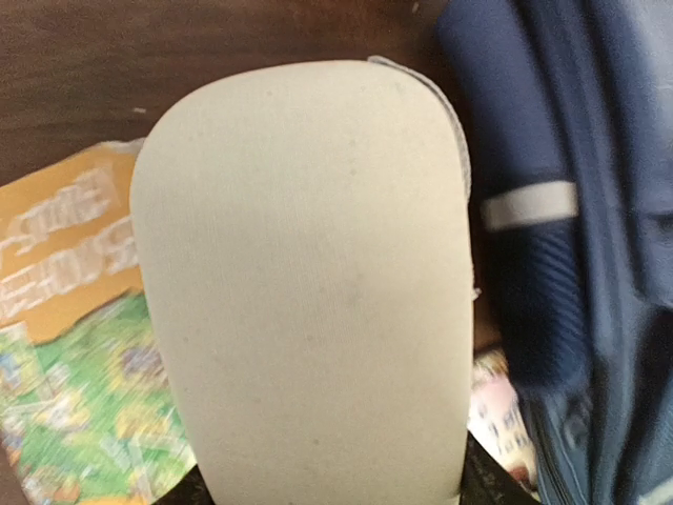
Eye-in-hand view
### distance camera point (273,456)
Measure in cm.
Close to 6.3 cm.

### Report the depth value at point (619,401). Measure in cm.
That's 11.9 cm.

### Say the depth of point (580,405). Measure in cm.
11.8 cm.

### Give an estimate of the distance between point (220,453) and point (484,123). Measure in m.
My estimate is 0.120 m.

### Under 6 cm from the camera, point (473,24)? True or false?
false

